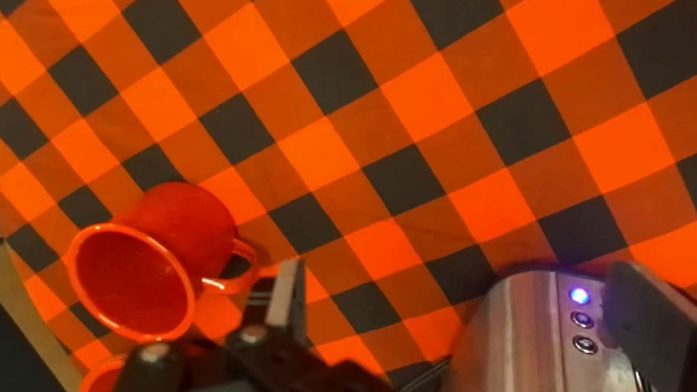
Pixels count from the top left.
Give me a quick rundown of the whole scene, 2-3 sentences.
A red-orange mug is on an orange and black checked cloth, with part of another orange round-rimmed item below it. At the lower right is a brushed-metal appliance with a column of buttons, the top one lit. Dark gripper parts reach in from the bottom and right edges.

Give me the range from the camera to the lit blue-white button seen at <579, 296>.
296mm.

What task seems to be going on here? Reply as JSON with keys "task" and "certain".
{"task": "possibly reaching for the mug by its handle", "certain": false}

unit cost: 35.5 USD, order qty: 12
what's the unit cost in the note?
35.5 USD

Does the point at <209, 187> or the point at <618, 28> sit farther from the camera?
The point at <209, 187>.

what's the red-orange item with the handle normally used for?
holding drinks

